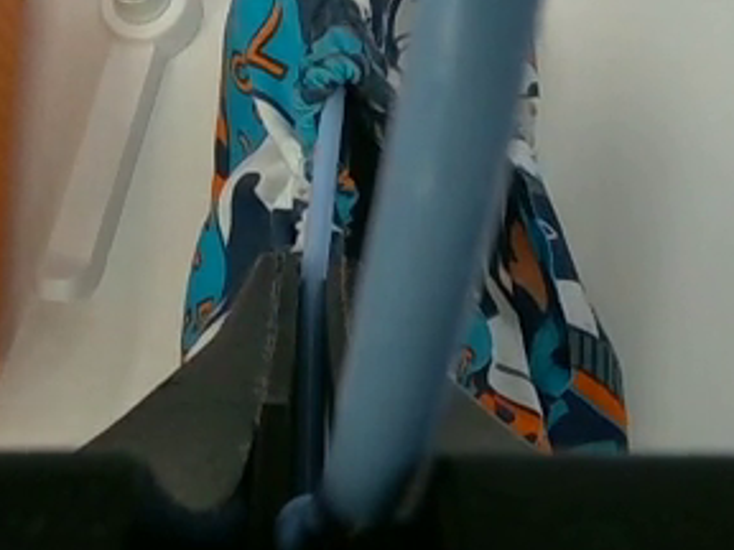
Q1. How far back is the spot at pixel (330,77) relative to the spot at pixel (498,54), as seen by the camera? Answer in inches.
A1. Roughly 5.0in.

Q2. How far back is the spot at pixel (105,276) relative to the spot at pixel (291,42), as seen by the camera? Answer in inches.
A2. Roughly 14.1in.

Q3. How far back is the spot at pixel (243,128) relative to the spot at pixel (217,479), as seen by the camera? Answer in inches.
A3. Roughly 5.7in.

